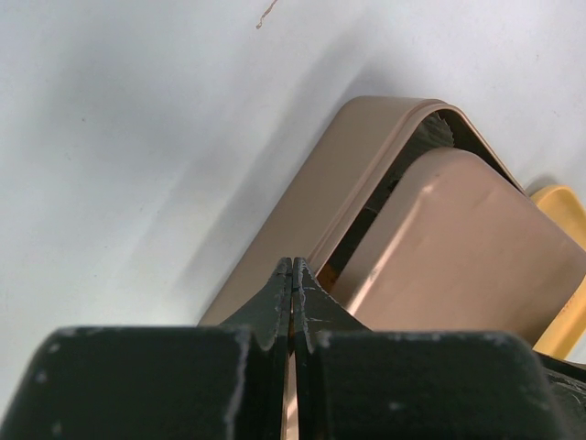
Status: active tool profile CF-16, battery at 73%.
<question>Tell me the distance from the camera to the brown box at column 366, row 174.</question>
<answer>141 mm.</answer>
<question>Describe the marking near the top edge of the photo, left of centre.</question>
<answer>A thin, curved brown mark</answer>
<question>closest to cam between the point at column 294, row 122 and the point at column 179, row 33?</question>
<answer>The point at column 179, row 33.</answer>
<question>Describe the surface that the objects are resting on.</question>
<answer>A plain white surface</answer>
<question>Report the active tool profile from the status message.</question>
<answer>The active tool profile is CF-16.</answer>
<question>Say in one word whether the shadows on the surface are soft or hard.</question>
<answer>Soft</answer>
